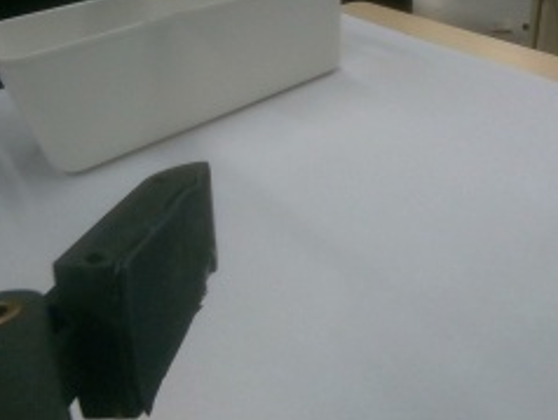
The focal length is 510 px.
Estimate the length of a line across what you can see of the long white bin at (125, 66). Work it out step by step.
True size: about 25.7 cm
Opposite edges: (15, 102), (338, 21)
Size in pixels = sqrt((338 - 15)^2 + (102 - 21)^2) = 333 px
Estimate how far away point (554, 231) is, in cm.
29.0
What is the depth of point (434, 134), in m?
0.39
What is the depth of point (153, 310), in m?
0.07
